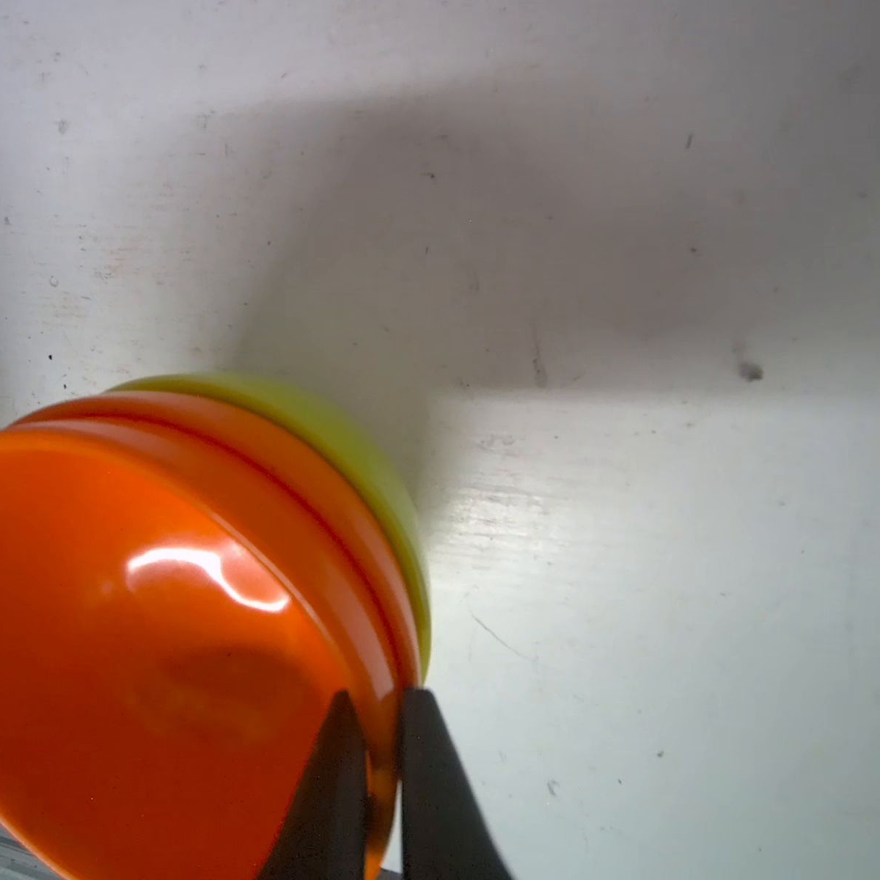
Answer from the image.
From the hand's current position, the glossy orange bowl seen at (126, 667) is to the left.
Ignoring sideways offset, the glossy orange bowl seen at (126, 667) is ahead of the fingertips along the gripper's axis by 29 mm.
